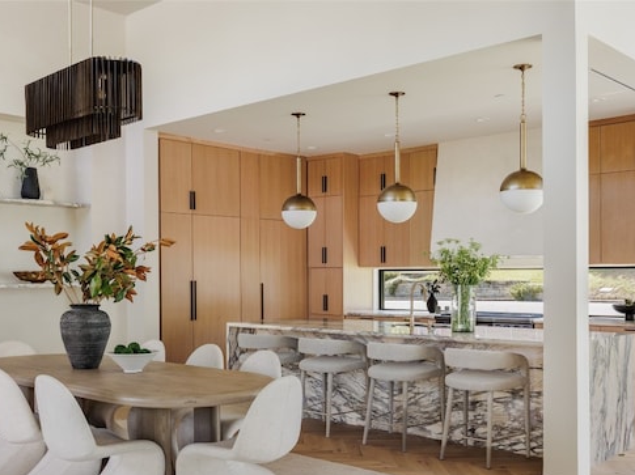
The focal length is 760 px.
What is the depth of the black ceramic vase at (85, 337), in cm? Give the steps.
Edges: (84, 303), (84, 370)
Actual size ≈ 38.4 cm
Apparent size = 370 - 303 = 67 px
Depth = focal length × actual size / apparent size = 760 × 38.4 / 67 = 435.6 cm
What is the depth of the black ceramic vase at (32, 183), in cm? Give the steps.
Edges: (30, 166), (30, 199)
Actual size ≈ 29.9 cm
Apparent size = 199 - 166 = 33 px
Depth = focal length × actual size / apparent size = 760 × 29.9 / 33 = 688.6 cm
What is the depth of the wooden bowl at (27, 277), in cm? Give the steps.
Edges: (12, 273), (45, 280)
Actual size ≈ 30.5 cm
Apparent size = √((45 - 12)² + (280 - 273)²) = 34 px
Depth = focal length × actual size / apparent size = 760 × 30.5 / 34 = 681.8 cm
